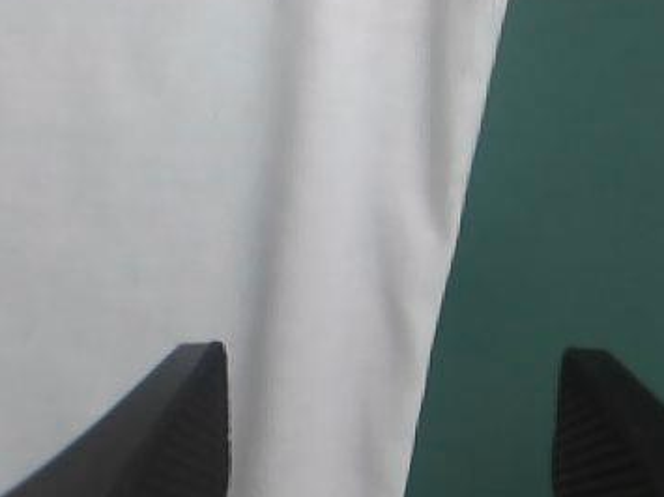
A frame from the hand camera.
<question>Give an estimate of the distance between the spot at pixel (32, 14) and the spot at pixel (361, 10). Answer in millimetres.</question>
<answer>The real-world distance between the spot at pixel (32, 14) and the spot at pixel (361, 10) is approximately 81mm.</answer>
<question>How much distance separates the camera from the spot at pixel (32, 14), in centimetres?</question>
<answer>The camera is separated from the spot at pixel (32, 14) by 23.0cm.</answer>
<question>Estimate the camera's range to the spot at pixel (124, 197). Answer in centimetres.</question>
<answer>Seen from the camera, the spot at pixel (124, 197) lies at a depth of 23.5cm.</answer>
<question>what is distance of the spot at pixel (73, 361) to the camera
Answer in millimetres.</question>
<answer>Relative to the camera, the spot at pixel (73, 361) sits at a depth of 239mm.</answer>
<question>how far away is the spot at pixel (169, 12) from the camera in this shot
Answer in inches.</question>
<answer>The depth of the spot at pixel (169, 12) is 9.1in.</answer>
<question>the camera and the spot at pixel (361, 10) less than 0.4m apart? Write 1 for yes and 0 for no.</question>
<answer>1</answer>
